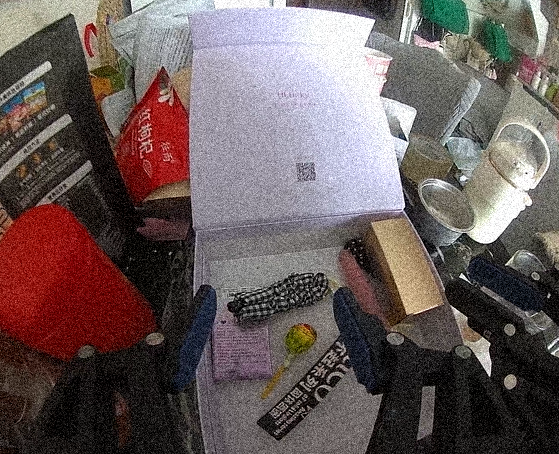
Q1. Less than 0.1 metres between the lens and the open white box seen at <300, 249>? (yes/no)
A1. no

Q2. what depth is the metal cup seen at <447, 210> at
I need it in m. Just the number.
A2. 0.313

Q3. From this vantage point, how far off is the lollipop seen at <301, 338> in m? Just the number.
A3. 0.193

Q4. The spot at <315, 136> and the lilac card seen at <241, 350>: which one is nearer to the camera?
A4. lilac card seen at <241, 350>

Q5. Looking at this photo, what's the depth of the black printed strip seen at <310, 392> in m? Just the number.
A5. 0.169

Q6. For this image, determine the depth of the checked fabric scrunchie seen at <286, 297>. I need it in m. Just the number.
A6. 0.213

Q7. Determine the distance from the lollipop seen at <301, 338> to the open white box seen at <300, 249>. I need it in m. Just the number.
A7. 0.106

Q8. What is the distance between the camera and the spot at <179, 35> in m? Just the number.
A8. 0.252

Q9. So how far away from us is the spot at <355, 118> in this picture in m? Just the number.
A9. 0.249

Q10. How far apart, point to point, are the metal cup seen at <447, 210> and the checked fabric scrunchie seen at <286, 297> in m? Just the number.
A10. 0.282

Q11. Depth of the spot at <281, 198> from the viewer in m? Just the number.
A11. 0.233

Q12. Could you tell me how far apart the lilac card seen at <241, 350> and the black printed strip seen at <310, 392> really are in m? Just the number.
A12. 0.068

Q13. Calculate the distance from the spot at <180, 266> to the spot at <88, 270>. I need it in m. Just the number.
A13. 0.147

